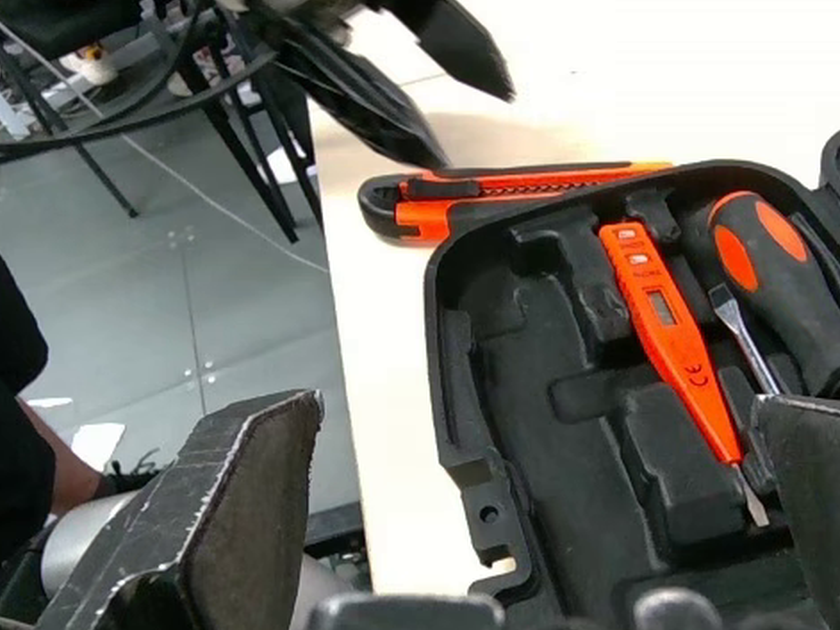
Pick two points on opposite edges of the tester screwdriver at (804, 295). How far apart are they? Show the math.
Real size ≈ 2.2 cm
Endpoints: (766, 323), (825, 281)
Size in the image = √((825 − 766)² + (323 − 281)²) = 72 px
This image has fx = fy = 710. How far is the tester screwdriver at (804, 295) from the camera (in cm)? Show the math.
Distance from the camera = focal length × real size ÷ size in the image = 710 × 2.2 ÷ 72 = 21.7 cm
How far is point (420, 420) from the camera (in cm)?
24.3
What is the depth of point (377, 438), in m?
0.24
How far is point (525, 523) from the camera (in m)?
0.19
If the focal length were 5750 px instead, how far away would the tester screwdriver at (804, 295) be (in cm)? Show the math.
Distance from the camera = focal length × real size ÷ size in the image = 5750 × 2.2 ÷ 72 = 175.7 cm
